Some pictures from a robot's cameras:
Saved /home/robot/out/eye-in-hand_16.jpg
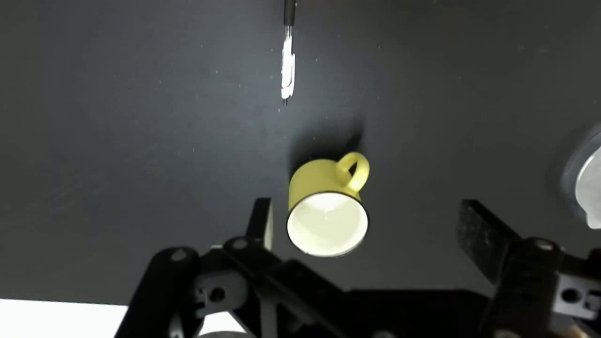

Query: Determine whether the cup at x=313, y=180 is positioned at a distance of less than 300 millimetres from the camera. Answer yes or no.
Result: no
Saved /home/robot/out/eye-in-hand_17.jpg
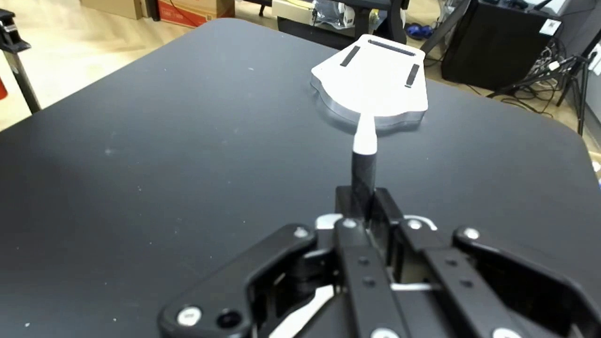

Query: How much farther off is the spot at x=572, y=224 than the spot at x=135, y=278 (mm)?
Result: 126
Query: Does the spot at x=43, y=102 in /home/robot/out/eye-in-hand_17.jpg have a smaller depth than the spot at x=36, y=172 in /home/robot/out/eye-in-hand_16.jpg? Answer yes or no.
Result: no
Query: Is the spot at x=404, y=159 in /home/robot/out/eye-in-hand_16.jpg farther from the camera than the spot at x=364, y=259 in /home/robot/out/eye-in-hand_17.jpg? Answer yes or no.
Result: yes
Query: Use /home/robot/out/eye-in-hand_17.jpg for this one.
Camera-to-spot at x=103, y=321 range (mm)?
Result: 262
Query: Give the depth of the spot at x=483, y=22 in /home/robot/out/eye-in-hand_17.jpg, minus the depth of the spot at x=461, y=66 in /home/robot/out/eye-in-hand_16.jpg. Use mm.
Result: 1661
